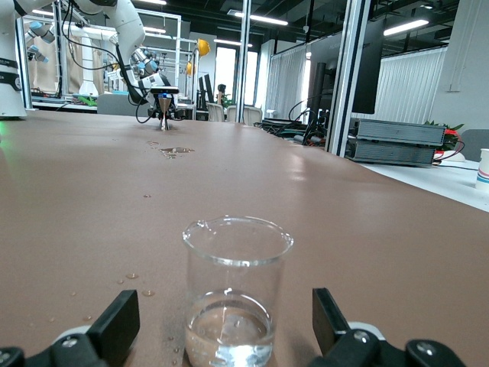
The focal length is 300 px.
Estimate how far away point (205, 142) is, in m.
0.88
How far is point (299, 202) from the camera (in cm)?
39.1
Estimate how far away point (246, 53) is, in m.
1.74
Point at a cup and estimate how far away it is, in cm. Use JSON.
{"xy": [237, 252], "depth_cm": 24.6}
